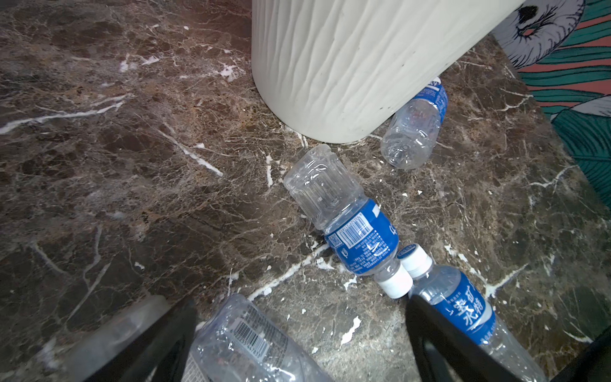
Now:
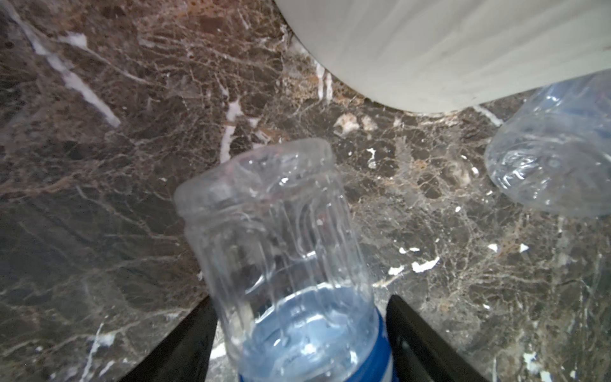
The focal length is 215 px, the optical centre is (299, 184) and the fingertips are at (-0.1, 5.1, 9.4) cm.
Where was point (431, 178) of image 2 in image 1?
[363, 169]
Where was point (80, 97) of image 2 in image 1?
[205, 167]
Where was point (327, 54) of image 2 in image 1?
[302, 127]
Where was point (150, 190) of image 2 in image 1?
[241, 200]
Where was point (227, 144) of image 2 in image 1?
[269, 173]
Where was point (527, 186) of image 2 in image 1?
[402, 160]
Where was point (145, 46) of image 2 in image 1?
[227, 142]
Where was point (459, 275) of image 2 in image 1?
[394, 211]
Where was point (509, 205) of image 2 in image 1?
[404, 173]
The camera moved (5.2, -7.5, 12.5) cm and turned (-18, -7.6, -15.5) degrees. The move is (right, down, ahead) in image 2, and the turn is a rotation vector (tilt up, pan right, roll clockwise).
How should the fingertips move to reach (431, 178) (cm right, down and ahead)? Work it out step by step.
Same point in image 1: (363, 169)
Lens distortion: small
Corrected for the turn = (363, 169) rotated by (18, 7.6, 15.5) degrees = (412, 120)
Disparity in y = 120 − 178 = -58 px
Pixels from centre = 120 − 184 = -64 px
Depth = (focal length × move down − pixels from centre × move ahead) / disparity = (215 × (-7.5) − (-64) × 12.5) / (-58) = (-1612.5 − (-800)) / (-58) = -812.5 / (-58) = 14.0 cm
Right of the camera = (x − centre x) × depth / focal length = (431 − 299) × 14.0 / 215 = 8.6 cm
Down from the camera = (y − centre y) × depth / focal length = (178 − 184) × 14.0 / 215 = -0.4 cm
Offset = (right, down, depth) − fingertips = (8.6, -0.4, 14.0) − (-0.1, 5.1, 9.4) = (8.7, -5.5, 4.6) cm
Between the fingers? no
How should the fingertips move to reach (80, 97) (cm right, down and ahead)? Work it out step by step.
Same point in image 1: (205, 167)
Lens distortion: small
Corrected for the turn = (205, 167) rotated by (18, 7.6, 15.5) degrees = (248, 75)
Disparity in x = 248 − 80 = 168 px
Pixels from centre = 248 − 299 = -51 px
Depth = (focal length × move right − pixels from centre × move ahead) / disparity = (215 × 5.2 − (-51) × 12.5) / 168 = (1118 − (-637.5)) / 168 = 1755.5 / 168 = 10.4 cm
Right of the camera ≈ -10.6 cm
Down from the camera ≈ -4.0 cm
Offset = (right, down, depth) − fingertips = (-10.6, -4.0, 10.4) − (-0.1, 5.1, 9.4) = (-10.5, -9.1, 1.0) cm
Between the fingers? no
